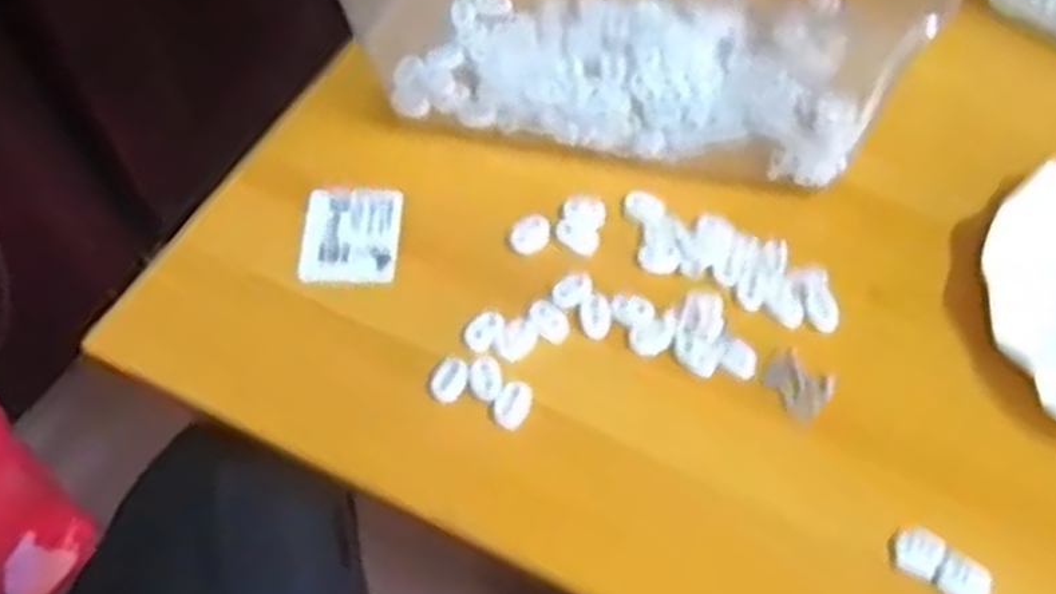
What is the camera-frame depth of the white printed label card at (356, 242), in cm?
56.9
